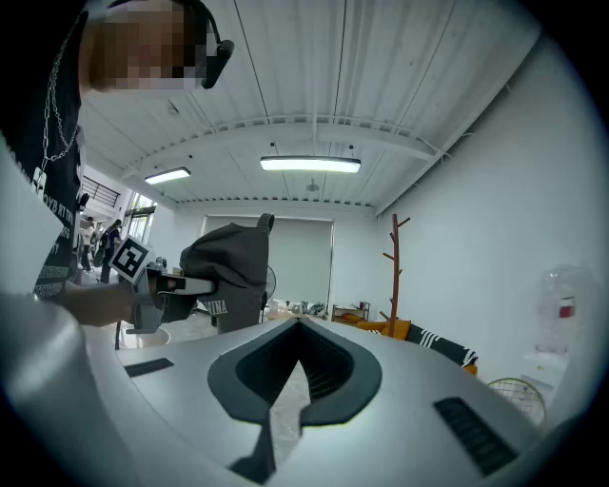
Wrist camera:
Which is closer: the coat rack at pixel (397, 271), pixel (257, 370)? Reply in plain English. Comparing the coat rack at pixel (397, 271) and pixel (257, 370), the smaller distance from the camera belongs to pixel (257, 370).
From the camera's point of view, which is nearer: pixel (197, 296) or pixel (257, 350)? Reply in plain English. Between pixel (197, 296) and pixel (257, 350), the one closer to the camera is pixel (257, 350).
Checking: how far is pixel (363, 317) from my camera right now? Reply in plain English. The camera sees pixel (363, 317) at a depth of 2583 mm.
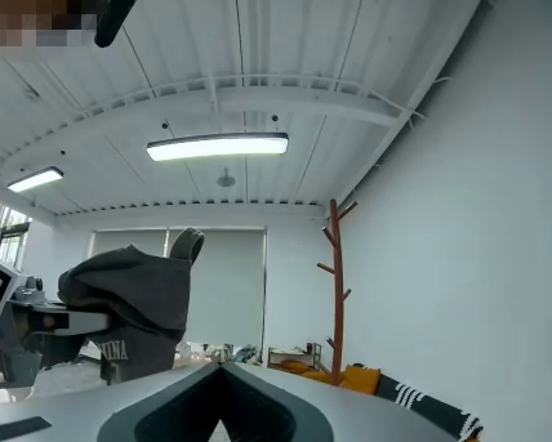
Which is closer: pixel (317, 357), pixel (102, 135)? Reply in plain English. Comparing pixel (317, 357) and pixel (102, 135), the smaller distance from the camera belongs to pixel (102, 135).
From the camera's point of view, which is nearer: the coat rack at pixel (338, 281) or pixel (232, 306)? Reply in plain English. Between the coat rack at pixel (338, 281) and pixel (232, 306), the one closer to the camera is the coat rack at pixel (338, 281).
Checking: how far is pixel (54, 213) from my camera right now? Reply in plain English. The camera sees pixel (54, 213) at a depth of 2547 mm.
